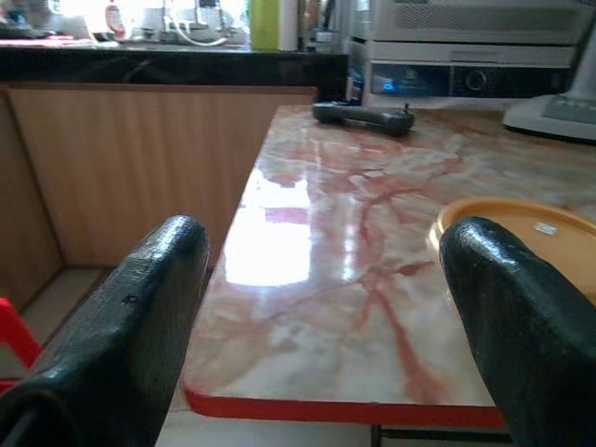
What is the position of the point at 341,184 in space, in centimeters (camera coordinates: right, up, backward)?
(5.0, 4.9, -47.2)

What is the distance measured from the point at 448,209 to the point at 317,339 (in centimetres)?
14.4

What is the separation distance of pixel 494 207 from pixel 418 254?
0.242ft

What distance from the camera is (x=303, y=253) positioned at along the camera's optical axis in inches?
12.99

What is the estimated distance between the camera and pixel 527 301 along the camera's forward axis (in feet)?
0.220

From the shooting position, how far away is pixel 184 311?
0.085 m

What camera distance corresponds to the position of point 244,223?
37.1 centimetres

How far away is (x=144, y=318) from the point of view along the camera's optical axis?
0.210 ft

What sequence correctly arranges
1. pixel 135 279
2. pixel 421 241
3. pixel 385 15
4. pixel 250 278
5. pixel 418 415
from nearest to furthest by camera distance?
1. pixel 135 279
2. pixel 418 415
3. pixel 250 278
4. pixel 421 241
5. pixel 385 15

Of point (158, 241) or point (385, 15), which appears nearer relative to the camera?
point (158, 241)

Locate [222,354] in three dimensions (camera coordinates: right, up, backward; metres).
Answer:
(-0.048, -0.078, -0.225)

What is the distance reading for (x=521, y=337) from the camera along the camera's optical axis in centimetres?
6.7

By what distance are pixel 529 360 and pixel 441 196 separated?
16.17 inches

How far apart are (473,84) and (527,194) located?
674mm

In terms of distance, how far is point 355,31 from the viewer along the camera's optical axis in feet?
3.700

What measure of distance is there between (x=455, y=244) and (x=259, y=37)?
123.2 cm

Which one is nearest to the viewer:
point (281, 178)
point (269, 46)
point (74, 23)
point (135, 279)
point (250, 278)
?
point (135, 279)

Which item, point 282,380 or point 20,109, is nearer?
point 282,380

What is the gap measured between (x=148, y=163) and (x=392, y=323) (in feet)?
3.871

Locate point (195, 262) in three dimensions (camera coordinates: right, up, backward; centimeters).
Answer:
(-2.6, -0.9, -9.1)

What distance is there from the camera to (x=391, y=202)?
1.420 feet

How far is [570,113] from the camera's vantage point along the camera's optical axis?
0.699 meters
